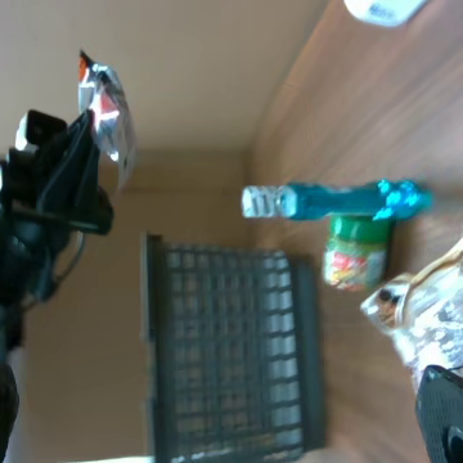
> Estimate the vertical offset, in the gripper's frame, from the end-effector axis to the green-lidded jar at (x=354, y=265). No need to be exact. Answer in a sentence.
It's 15 centimetres down.
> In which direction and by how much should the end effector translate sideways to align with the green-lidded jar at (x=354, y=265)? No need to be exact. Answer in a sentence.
It comes to 15 centimetres right.
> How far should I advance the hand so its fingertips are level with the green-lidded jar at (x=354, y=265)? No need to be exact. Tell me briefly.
Around 33 centimetres to go.
